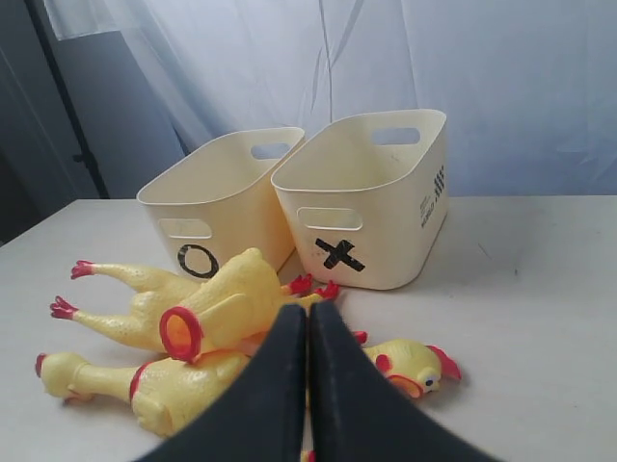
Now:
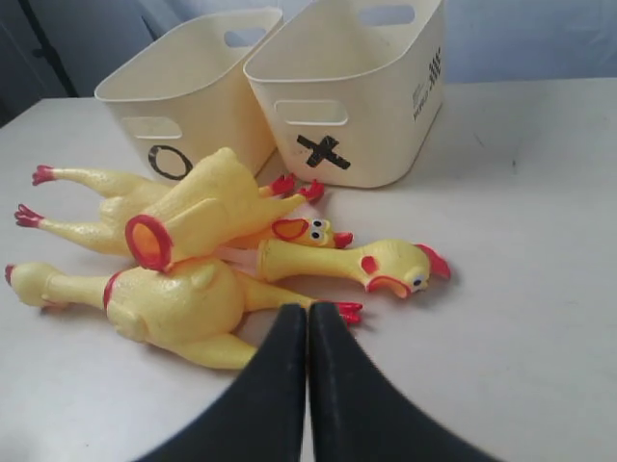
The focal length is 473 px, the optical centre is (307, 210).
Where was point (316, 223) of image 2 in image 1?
hidden
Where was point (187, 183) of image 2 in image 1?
[218, 279]
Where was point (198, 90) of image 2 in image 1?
[230, 198]
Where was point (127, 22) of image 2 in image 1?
[161, 134]
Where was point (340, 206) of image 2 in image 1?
[355, 306]
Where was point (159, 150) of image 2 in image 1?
[189, 249]
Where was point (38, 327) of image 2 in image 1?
[59, 418]
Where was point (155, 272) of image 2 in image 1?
[183, 363]
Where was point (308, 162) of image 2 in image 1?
[324, 263]
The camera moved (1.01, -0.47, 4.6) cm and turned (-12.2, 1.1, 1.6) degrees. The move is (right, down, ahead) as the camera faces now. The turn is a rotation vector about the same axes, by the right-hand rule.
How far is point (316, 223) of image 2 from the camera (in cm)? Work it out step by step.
In image 1: hidden, so can't triangulate
Depth by eye ≈ 44.0 cm
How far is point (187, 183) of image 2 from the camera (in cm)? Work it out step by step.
In image 1: (218, 279)
Lens distortion: small
With the camera's turn undone = (218, 279) rotated by (12.2, -1.1, -1.6) degrees = (210, 180)
Shift in x = 210 - 187 = 23 px
Pixels from centre = 210 - 307 = -97 px
Depth = (focal length * move right - pixels from centre * move ahead) / shift = (473 * 1.01 - (-97) * 4.6) / 23 = (477.73 - (-446.2)) / 23 = 923.93 / 23 = 40.2 cm
